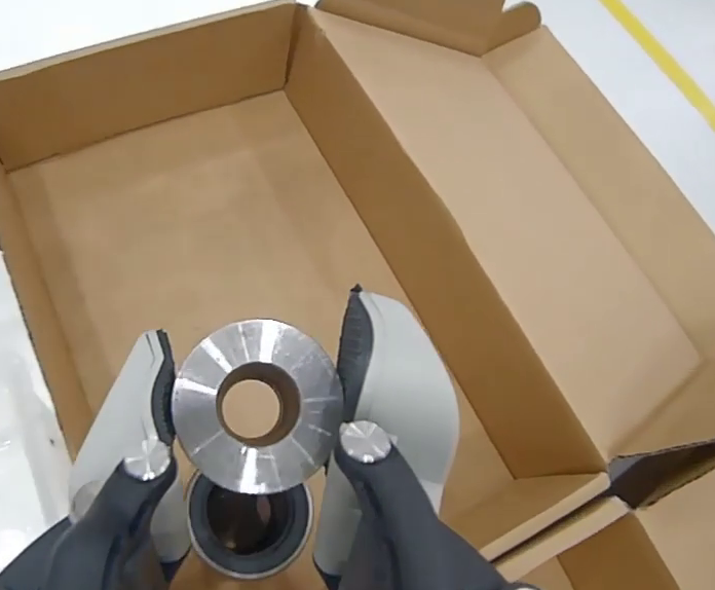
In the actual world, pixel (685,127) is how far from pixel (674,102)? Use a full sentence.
The distance separating pixel (685,127) and pixel (674,102) is roughly 0.096 m.

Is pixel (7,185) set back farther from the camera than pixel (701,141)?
no

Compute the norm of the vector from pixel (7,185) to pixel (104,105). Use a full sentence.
From pixel (7,185) to pixel (104,105) it is 0.076 m.

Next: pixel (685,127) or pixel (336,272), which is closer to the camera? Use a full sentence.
Looking at pixel (685,127) and pixel (336,272), what sits nearer the lens is pixel (336,272).

